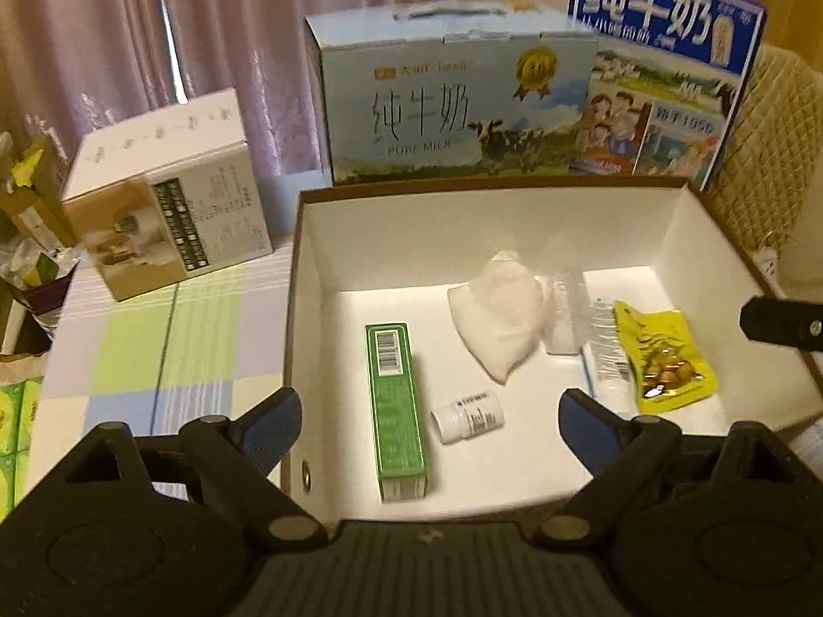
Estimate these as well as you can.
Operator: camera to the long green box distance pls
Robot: I'd estimate 11.2 in.
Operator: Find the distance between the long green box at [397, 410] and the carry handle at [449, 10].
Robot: About 14.7 in.
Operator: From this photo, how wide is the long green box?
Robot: Around 1.2 in across.
